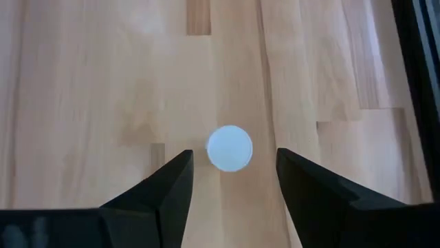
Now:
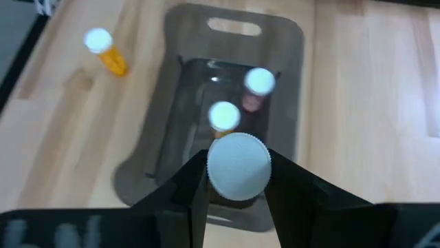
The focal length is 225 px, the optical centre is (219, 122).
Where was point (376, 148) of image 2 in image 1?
[114, 64]
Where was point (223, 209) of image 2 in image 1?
out of view
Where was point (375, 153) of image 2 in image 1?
[113, 72]
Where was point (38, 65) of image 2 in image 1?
out of view
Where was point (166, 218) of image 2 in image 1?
on the gripper
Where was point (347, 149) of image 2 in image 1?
[73, 73]
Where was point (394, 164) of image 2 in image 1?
[138, 81]
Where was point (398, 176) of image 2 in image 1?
[142, 94]
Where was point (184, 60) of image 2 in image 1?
out of view
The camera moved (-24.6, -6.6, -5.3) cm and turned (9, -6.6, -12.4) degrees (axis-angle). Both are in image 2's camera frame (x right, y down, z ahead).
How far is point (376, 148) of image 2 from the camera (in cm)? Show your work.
In image 1: (114, 64)
Lens distortion: small
Without the rotation = (114, 64) rotated by (-9, 6.6, 12.4) degrees = (157, 85)
Disparity in x = 157 - 376 = -219 px
Pixels from centre = 157 - 219 = -62 px
Depth = (focal length · move right - pixels from centre · move ahead) / disparity = (225 · (-24.6) - (-62) · (-5.3)) / (-219) = (-5535 - 328.6) / (-219) = -5863.6 / (-219) = 26.8 cm
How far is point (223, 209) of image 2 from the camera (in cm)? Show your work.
In image 1: out of view, so can't triangulate
Depth ≈ 24.0 cm
